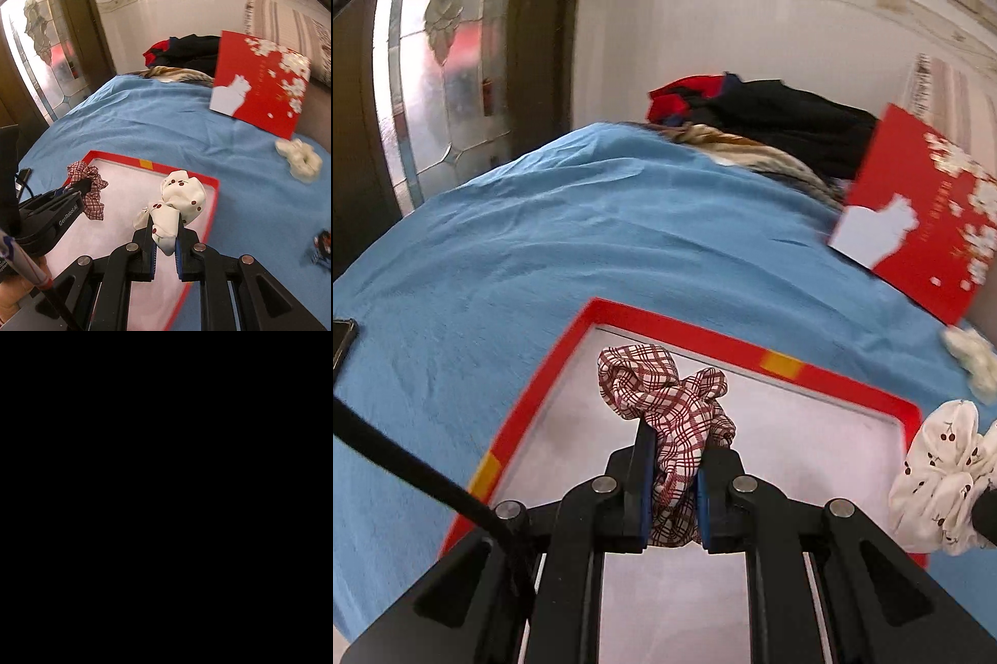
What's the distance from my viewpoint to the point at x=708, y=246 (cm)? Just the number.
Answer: 31
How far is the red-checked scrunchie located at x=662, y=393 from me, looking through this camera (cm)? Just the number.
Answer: 11
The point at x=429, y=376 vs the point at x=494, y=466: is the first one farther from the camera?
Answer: yes
